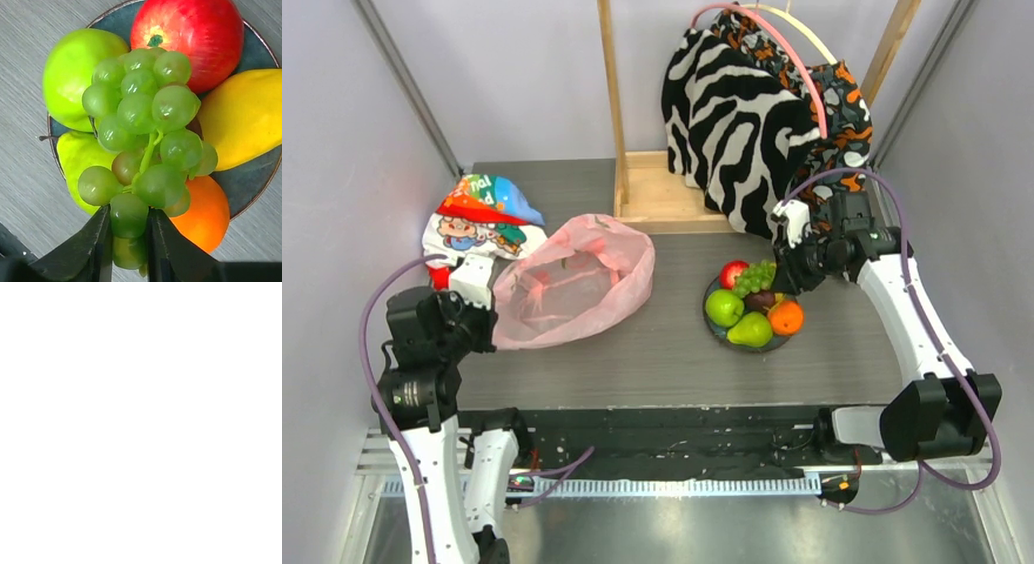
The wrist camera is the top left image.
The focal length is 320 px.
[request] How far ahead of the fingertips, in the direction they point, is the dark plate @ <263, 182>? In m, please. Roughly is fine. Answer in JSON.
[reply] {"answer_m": 0.09}
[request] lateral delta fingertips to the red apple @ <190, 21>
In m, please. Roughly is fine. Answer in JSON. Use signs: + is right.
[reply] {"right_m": 0.04}
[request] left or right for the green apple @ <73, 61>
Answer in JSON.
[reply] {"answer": "left"}
